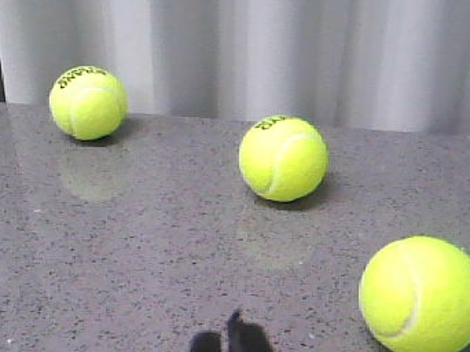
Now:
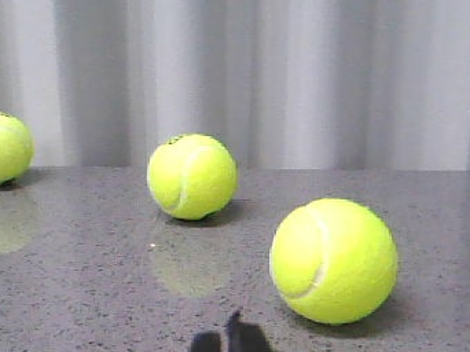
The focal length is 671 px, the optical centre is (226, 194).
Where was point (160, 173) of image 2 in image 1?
[252, 159]
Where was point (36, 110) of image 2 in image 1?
[128, 59]
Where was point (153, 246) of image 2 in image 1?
[243, 234]
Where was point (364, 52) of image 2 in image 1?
out of view
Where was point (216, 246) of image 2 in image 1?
[303, 239]
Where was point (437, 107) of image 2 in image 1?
out of view
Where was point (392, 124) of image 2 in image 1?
out of view
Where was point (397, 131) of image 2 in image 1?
out of view
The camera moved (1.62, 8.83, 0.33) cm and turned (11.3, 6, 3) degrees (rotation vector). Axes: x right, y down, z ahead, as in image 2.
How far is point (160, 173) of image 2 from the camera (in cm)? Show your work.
In image 1: (252, 159)
Lens distortion: small
With the camera's turn undone = (252, 159) rotated by (-11.3, -6, -3) degrees = (183, 293)
Disparity in y = 293 - 173 = 120 px
Pixels from centre = 293 - 194 = 99 px
Depth = (focal length * move down - pixels from centre * move ahead) / disparity = (671 * 8.83 - 99 * 0.33) / 120 = (5924.93 - 32.67) / 120 = 5892.26 / 120 = 49.1 cm
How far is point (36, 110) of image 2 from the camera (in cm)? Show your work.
In image 1: (128, 59)
Lens distortion: small
With the camera's turn undone = (128, 59) rotated by (-11.3, -6, -3) degrees = (54, 199)
Disparity in y = 199 - 110 = 89 px
Pixels from centre = 199 - 194 = 5 px
Depth = (focal length * move down - pixels from centre * move ahead) / disparity = (671 * 8.83 - 5 * 0.33) / 89 = (5924.93 - 1.65) / 89 = 5923.28 / 89 = 66.6 cm
